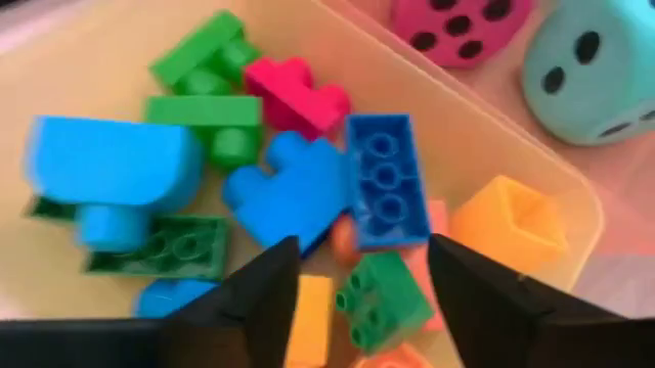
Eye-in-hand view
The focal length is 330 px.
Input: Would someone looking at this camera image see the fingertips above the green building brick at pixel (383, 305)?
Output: yes
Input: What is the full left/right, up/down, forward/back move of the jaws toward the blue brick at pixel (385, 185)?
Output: 1.6 cm right; 0.1 cm up; 5.5 cm forward
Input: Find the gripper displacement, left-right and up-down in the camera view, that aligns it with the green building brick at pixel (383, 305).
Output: 1.2 cm right; 3.7 cm down
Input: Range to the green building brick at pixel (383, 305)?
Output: approx. 13.7 cm
